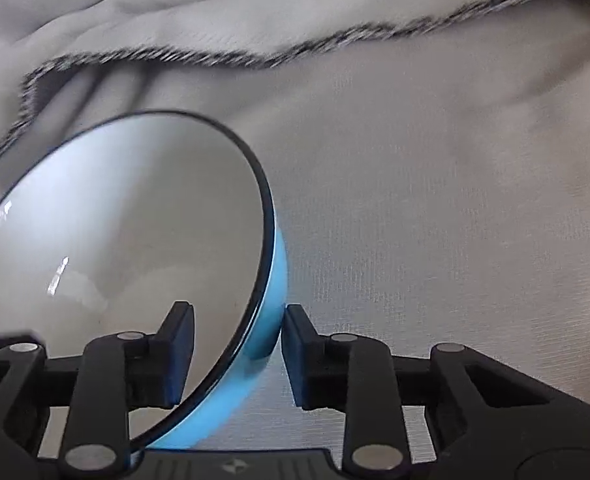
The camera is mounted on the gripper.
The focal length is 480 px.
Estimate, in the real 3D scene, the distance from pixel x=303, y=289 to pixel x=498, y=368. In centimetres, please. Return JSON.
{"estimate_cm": 12.8}
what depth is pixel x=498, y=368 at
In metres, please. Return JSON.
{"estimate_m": 0.084}
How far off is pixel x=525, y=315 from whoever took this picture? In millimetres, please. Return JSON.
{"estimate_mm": 177}
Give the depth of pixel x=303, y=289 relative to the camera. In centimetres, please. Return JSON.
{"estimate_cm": 20.7}
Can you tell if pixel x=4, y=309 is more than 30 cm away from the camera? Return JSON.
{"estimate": false}
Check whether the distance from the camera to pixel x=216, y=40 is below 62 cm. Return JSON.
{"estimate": true}
